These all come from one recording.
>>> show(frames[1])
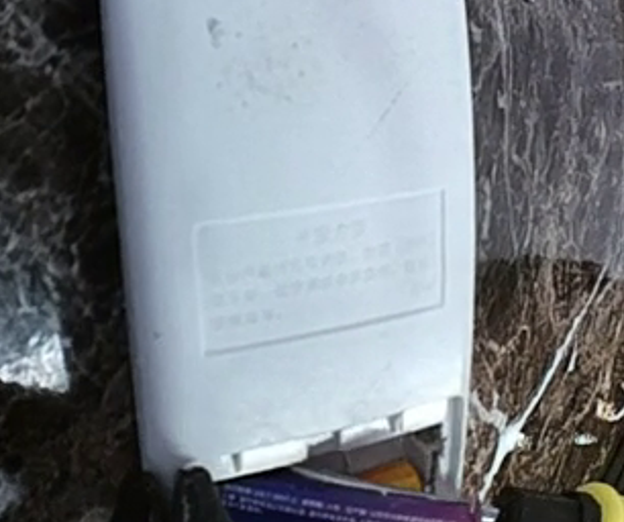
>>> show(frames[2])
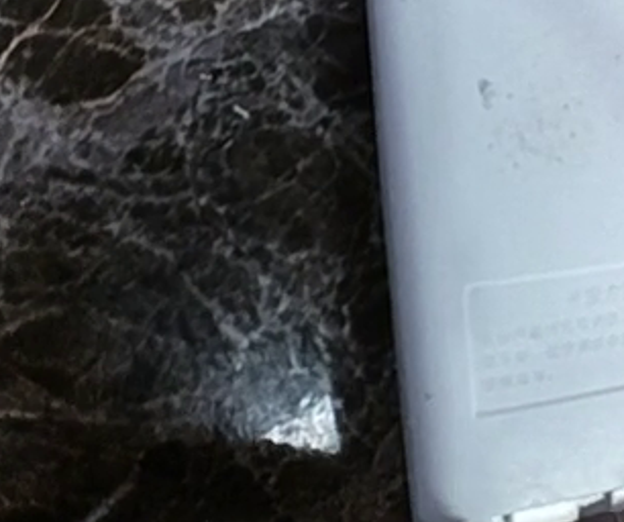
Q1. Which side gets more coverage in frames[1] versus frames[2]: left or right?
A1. Right.

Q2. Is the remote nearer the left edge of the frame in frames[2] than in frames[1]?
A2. No.

